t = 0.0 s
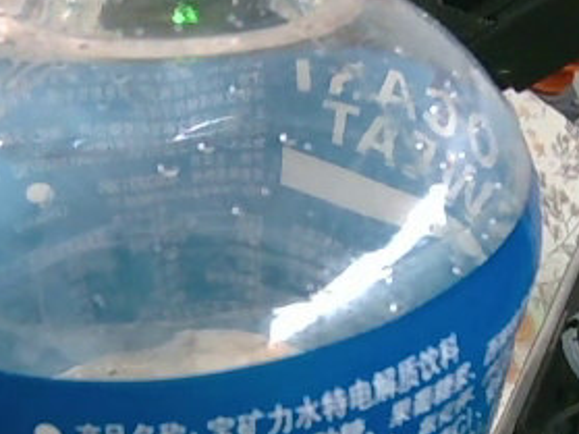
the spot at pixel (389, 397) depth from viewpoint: 6.2cm
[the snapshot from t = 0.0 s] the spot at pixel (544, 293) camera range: 61.4cm
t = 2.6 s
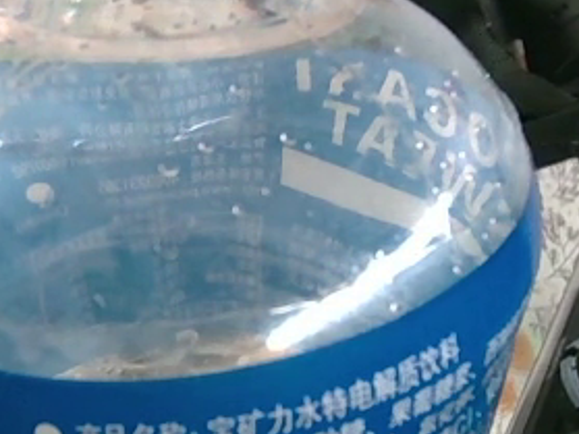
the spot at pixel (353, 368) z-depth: 5.8cm
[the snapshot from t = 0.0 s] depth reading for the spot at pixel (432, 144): 7.0cm
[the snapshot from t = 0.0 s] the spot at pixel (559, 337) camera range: 58.1cm
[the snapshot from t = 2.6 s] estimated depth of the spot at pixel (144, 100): 6.4cm
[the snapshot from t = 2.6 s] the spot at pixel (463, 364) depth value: 6.4cm
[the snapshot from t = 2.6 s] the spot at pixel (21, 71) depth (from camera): 6.6cm
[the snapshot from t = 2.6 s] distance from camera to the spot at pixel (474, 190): 6.6cm
